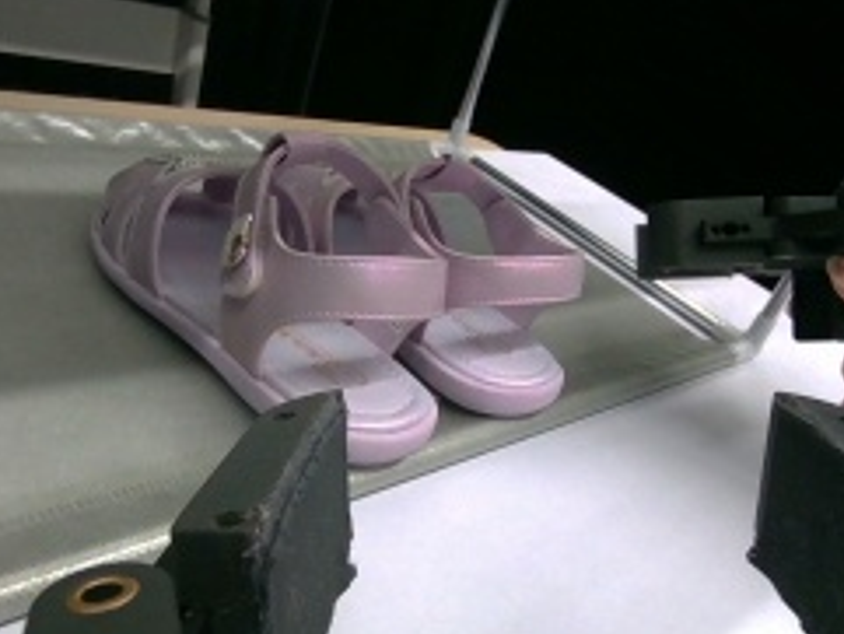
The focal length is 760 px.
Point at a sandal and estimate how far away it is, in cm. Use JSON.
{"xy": [271, 320], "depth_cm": 21.5}
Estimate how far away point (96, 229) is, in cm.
27.6
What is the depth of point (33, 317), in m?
0.241
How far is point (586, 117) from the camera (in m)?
1.445
